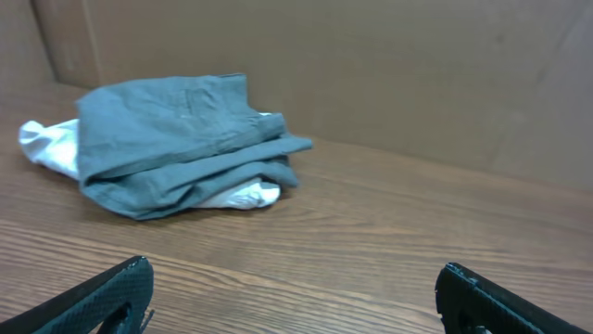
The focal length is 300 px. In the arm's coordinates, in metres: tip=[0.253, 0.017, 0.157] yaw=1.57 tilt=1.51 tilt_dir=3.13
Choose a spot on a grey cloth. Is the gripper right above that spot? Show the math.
Grey cloth: pixel (178, 142)
Where the gripper would land: below the image
Error right in the image ≈ -0.127 m
Error up in the image ≈ 0.264 m
Image right, in the arm's axes = (cos(yaw), sin(yaw)) = (cos(1.57), sin(1.57)) = (0.001, 1.000)
Image up, in the arm's axes = (-sin(yaw), cos(yaw)) = (-1.000, 0.001)
Move = error right × image right + error up × image up = -0.127 × (0.001, 1.000) + 0.264 × (-1.000, 0.001) = (-0.264, -0.127) m
Target = tip + move = (0.253, 0.017) + (-0.264, -0.127) = (-0.011, -0.110) m
Length of the move = √((-0.264)² + (-0.127)²) = 0.293 m
Lined up (within 0.02 m)? 0.293 ≥ 0.02, so no
